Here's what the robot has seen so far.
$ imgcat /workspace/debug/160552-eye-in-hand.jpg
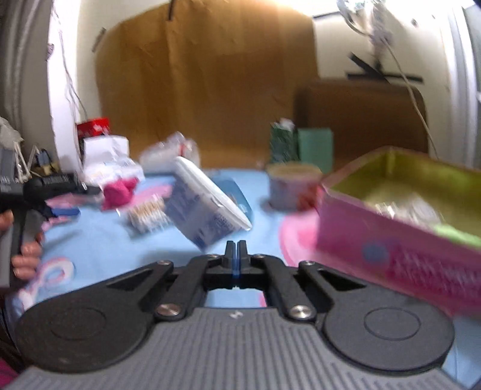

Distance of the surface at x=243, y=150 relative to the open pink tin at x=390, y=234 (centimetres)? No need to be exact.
50 centimeters.
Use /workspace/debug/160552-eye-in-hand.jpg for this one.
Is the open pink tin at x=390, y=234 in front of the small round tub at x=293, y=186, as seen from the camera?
Yep.
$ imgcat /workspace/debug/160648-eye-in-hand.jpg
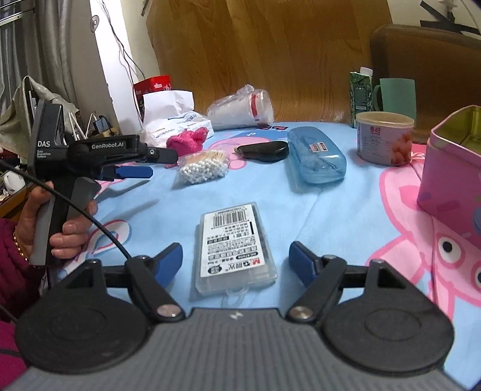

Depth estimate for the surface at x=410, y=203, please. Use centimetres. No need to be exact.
16 centimeters.
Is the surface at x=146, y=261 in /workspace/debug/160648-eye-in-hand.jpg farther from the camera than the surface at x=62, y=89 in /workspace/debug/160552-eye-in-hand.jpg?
Nope.
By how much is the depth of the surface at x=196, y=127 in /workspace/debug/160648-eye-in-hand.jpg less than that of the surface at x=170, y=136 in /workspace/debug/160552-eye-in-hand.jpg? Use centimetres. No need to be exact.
21 centimeters.
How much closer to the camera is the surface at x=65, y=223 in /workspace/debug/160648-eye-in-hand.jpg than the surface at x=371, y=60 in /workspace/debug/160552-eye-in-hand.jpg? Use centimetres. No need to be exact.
22 centimeters.
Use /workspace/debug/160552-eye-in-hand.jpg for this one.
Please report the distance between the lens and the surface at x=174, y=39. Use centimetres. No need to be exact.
54 centimeters.
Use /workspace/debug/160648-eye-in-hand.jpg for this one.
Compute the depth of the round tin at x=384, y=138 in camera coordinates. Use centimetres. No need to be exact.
22 centimeters.
